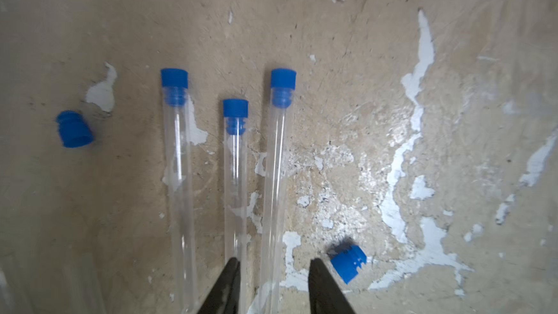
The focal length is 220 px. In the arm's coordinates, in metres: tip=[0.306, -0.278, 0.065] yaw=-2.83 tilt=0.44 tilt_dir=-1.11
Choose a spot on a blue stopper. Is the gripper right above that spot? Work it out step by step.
Blue stopper: at (74, 131)
Spot straight below the gripper: (280, 224)
Gap right in the picture ≈ -0.133 m
Gap up in the picture ≈ 0.060 m
Picture right, in the arm's axes = (cos(yaw), sin(yaw)) = (cos(-2.83), sin(-2.83)) = (-0.952, -0.307)
Picture up, in the arm's axes = (-sin(yaw), cos(yaw)) = (0.307, -0.952)
Move = gap right * picture right + gap up * picture up = -0.133 * (-0.952, -0.307) + 0.060 * (0.307, -0.952) = (0.145, -0.016) m
Goal = tip + move = (0.306, -0.278) + (0.145, -0.016) = (0.451, -0.294) m
Length of the move = sqrt(0.145^2 + (-0.016)^2) = 0.146 m
Lined up (within 0.02 m)? 0.146 >= 0.02, so no
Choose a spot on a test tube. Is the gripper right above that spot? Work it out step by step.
Test tube: at (174, 77)
Spot straight below the gripper: (280, 224)
Gap right in the picture ≈ -0.064 m
Gap up in the picture ≈ 0.091 m
Picture right, in the arm's axes = (cos(yaw), sin(yaw)) = (cos(-2.83), sin(-2.83)) = (-0.952, -0.307)
Picture up, in the arm's axes = (-sin(yaw), cos(yaw)) = (0.307, -0.952)
Move = gap right * picture right + gap up * picture up = -0.064 * (-0.952, -0.307) + 0.091 * (0.307, -0.952) = (0.089, -0.067) m
Goal = tip + move = (0.306, -0.278) + (0.089, -0.067) = (0.395, -0.345) m
Length of the move = sqrt(0.089^2 + (-0.067)^2) = 0.111 m
Lined up (within 0.02 m)? 0.111 >= 0.02, so no
